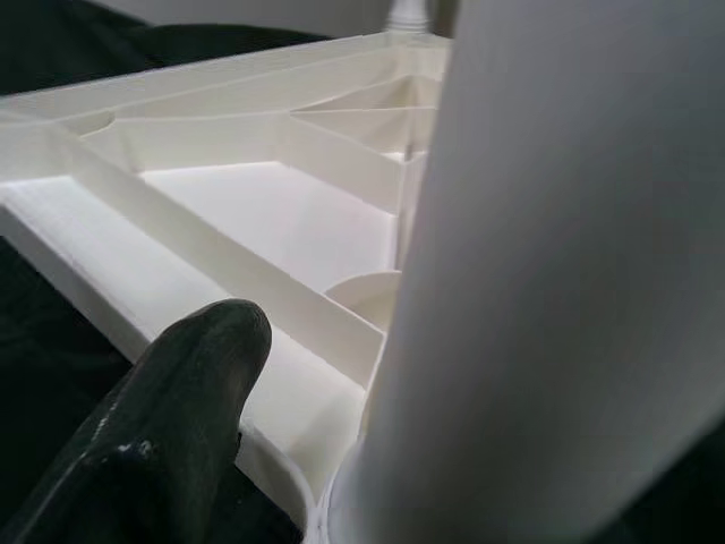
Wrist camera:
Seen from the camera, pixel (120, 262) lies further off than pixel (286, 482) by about 8 cm.
